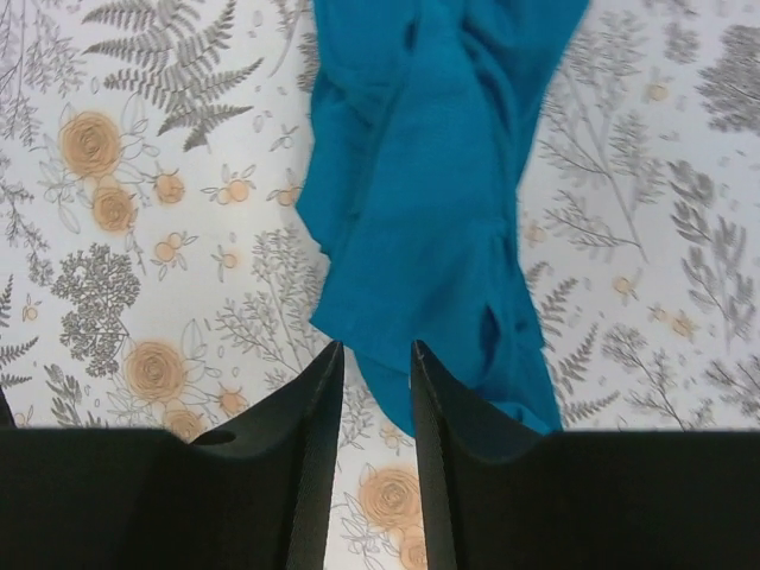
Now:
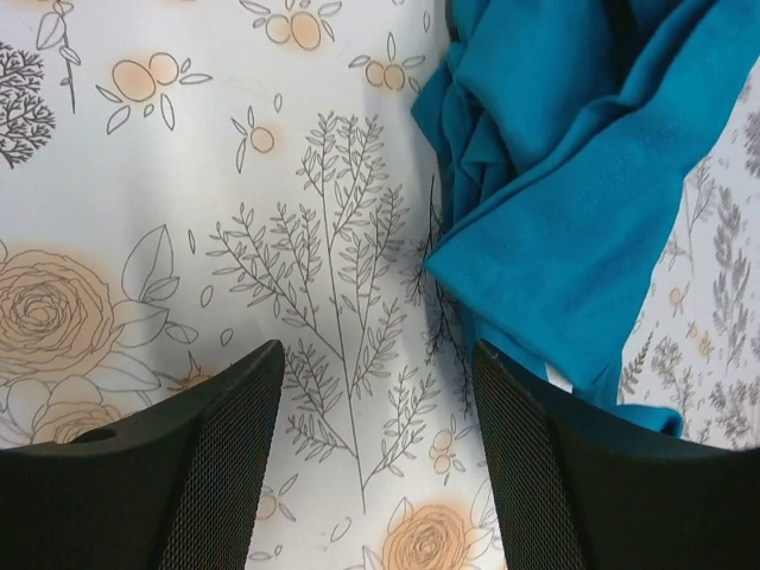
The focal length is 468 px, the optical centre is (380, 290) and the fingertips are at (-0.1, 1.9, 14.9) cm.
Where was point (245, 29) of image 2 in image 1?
[207, 203]
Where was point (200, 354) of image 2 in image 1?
[224, 382]
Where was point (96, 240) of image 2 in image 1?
[167, 333]
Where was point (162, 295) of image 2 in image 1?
[200, 354]
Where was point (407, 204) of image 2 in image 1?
[325, 273]
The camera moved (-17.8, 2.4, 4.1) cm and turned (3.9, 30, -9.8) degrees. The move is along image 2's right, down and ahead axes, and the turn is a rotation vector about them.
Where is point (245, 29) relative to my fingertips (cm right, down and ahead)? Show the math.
Same point in image 1: (207, 203)
Lens distortion: small
Corrected for the turn = (207, 203) rotated by (-3.9, -30, 9.8) degrees = (-147, 138)
Parallax in x = -147 - 245 = -392 px
Pixels from centre = -147 - 380 = -527 px
Depth = (focal length * move right - pixels from centre * move ahead) / parallax = (468 * (-17.8) - (-527) * 4.1) / (-392) = (-8330.4 - (-2160.7)) / (-392) = -6169.7 / (-392) = 15.7 cm
Right of the camera: about -4.6 cm
Down from the camera: about -8.9 cm
Offset = (right, down, depth) - fingertips = (-4.6, -8.9, 15.7) - (-0.1, 1.9, 14.9) = (-4.5, -10.8, 0.8) cm
If I closed now, would that point be between the fingertips? no
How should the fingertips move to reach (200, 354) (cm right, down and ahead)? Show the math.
Same point in image 1: (224, 382)
Lens distortion: small
Corrected for the turn = (224, 382) rotated by (-3.9, -30, 9.8) degrees = (-182, 396)
Parallax in x = -182 - 200 = -382 px
Pixels from centre = -182 - 380 = -562 px
Depth = (focal length * move right - pixels from centre * move ahead) / parallax = (468 * (-17.8) - (-562) * 4.1) / (-382) = (-8330.4 - (-2304.2)) / (-382) = -6026.2 / (-382) = 15.8 cm
Right of the camera = (x - centre x) * depth / focal length = (200 - 380) * 15.8 / 468 = -6.1 cm
Down from the camera = (y - centre y) * depth / focal length = (354 - 290) * 15.8 / 468 = 2.2 cm
Offset = (right, down, depth) - fingertips = (-6.1, 2.2, 15.8) - (-0.1, 1.9, 14.9) = (-6.0, 0.3, 0.9) cm
If I closed now, would that point be between the fingertips? no
